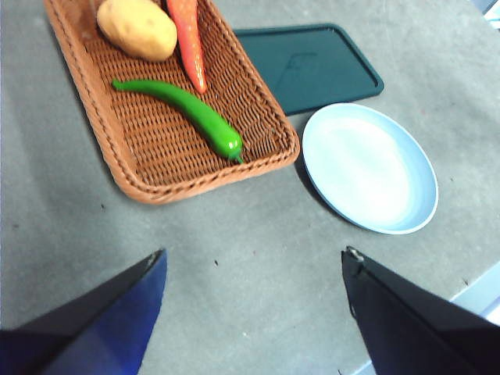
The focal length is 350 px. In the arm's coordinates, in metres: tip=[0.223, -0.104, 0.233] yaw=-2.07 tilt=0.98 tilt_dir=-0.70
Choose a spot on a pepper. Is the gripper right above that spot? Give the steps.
Pepper: pixel (183, 108)
Spot straight below the gripper: (182, 365)
Offset right in the image ≈ -0.033 m
Offset up in the image ≈ 0.249 m
Image right, in the arm's axes = (cos(yaw), sin(yaw)) = (cos(-2.07), sin(-2.07)) = (-0.479, -0.878)
Image up, in the arm's axes = (-sin(yaw), cos(yaw)) = (0.878, -0.479)
Move = offset right · image right + offset up · image up = -0.033 · (-0.479, -0.878) + 0.249 · (0.878, -0.479) = (0.234, -0.090) m
Goal = tip + move = (0.223, -0.104) + (0.234, -0.090) = (0.457, -0.194) m
Length of the move = √(0.234² + (-0.090)²) = 0.251 m
Lined up (within 0.02 m)? 0.251 ≥ 0.02, so no
